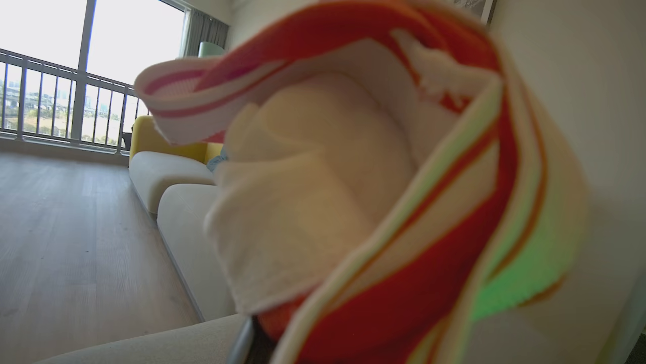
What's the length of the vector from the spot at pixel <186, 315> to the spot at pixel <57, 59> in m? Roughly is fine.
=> Estimated: 3.0 m.
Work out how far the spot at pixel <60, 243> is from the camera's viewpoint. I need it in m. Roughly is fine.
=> The camera is 1.1 m from the spot at pixel <60, 243>.
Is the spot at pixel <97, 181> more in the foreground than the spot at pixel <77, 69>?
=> yes
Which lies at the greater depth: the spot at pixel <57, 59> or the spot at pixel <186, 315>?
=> The spot at pixel <57, 59> is the farther one.
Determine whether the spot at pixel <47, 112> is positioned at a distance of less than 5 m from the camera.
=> yes
